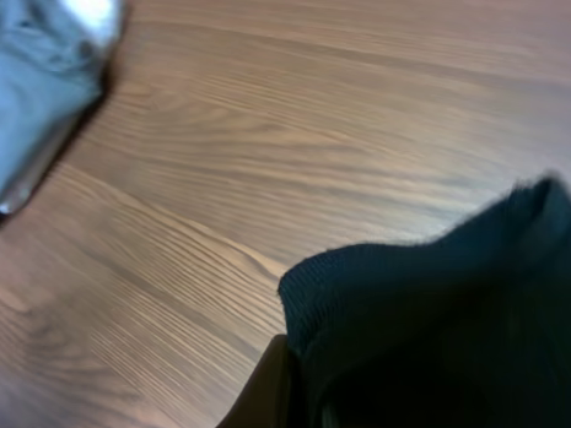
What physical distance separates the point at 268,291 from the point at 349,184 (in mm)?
116

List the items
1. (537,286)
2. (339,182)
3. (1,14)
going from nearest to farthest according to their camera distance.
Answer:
(537,286) → (339,182) → (1,14)

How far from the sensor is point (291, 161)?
371 millimetres

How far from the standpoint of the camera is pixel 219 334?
1.165 feet

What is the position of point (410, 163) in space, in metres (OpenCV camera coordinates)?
(0.104, -0.042, 0.325)

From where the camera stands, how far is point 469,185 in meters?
0.30

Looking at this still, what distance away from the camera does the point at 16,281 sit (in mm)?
479

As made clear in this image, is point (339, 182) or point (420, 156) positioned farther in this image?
point (339, 182)

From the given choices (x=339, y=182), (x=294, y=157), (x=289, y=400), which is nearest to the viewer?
(x=289, y=400)

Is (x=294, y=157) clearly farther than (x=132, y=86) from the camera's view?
No

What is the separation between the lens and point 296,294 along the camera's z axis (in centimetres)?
33.6

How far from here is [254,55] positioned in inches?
16.65

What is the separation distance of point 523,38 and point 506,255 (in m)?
0.18

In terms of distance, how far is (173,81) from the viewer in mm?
461

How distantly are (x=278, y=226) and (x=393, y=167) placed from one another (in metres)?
0.11

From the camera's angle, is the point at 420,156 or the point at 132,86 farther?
the point at 132,86

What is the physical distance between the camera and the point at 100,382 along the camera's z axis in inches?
15.49

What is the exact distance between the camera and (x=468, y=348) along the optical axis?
0.28 metres

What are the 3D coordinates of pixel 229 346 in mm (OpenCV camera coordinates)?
(-49, 115, 348)

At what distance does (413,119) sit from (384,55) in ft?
0.24

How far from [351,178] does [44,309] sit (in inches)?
14.40

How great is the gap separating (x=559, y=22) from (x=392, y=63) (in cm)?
13.3

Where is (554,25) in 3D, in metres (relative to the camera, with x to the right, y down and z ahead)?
(0.216, -0.152, 0.306)
